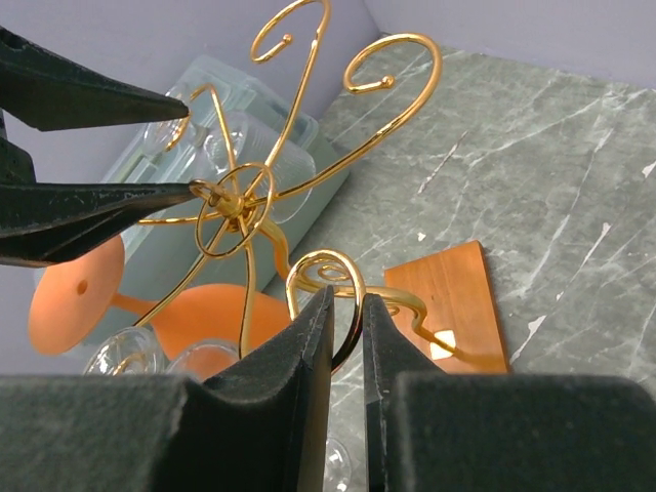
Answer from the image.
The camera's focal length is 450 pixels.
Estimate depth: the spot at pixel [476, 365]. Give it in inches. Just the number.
16.8
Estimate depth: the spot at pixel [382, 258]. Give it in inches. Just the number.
22.6
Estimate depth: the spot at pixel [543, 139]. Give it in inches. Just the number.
19.8
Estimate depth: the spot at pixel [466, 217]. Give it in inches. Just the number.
20.6
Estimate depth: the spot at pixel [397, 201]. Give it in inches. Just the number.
23.5
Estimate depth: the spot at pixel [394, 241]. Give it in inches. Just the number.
22.5
